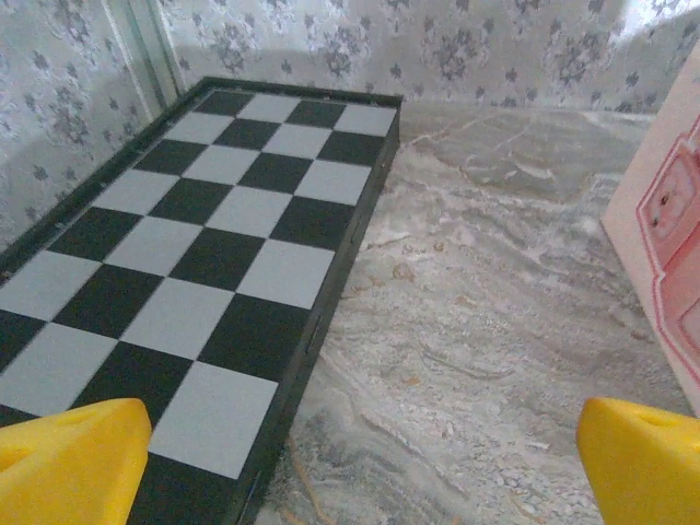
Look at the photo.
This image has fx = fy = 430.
Operator: When you look at this photo, can you tell me which of the two, the surface at x=229, y=343 or the surface at x=539, y=340, is positioned farther away from the camera that took it?
Robot: surface at x=539, y=340
Operator: When you look at this photo, can you tell me which of the two, the surface at x=563, y=477 or the surface at x=597, y=373, is positioned farther away from the camera that took it?
Robot: surface at x=597, y=373
Operator: When you look at this photo, can you tell me which of the two, the surface at x=602, y=203 or the surface at x=270, y=289, is positioned farther away from the camera that took it?
Robot: surface at x=602, y=203
